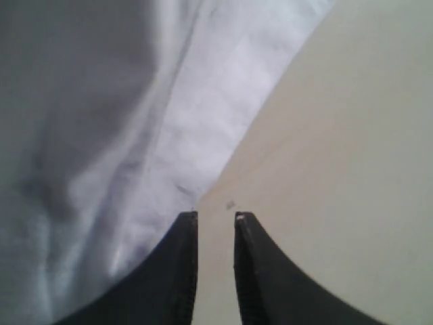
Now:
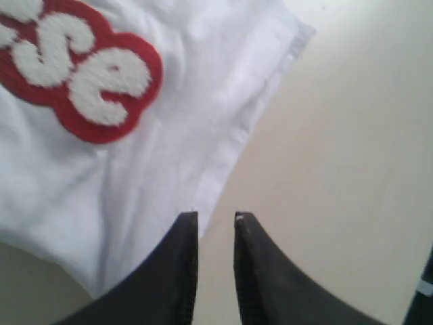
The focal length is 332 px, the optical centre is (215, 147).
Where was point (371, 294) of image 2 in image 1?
out of view
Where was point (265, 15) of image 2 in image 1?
out of view
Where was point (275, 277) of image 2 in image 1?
on the gripper
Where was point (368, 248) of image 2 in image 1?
out of view
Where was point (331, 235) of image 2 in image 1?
[418, 186]
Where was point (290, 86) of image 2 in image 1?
out of view
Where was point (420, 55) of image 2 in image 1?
out of view
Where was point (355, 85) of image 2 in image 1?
out of view
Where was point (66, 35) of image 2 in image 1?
out of view
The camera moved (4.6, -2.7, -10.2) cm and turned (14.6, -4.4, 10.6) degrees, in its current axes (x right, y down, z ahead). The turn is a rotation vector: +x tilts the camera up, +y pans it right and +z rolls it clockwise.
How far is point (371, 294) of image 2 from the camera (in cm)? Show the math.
Match in image 1: out of view, so can't triangulate
Depth ≈ 28.9 cm
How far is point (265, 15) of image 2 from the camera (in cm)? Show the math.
Match in image 1: out of view, so can't triangulate
Depth ≈ 30.7 cm
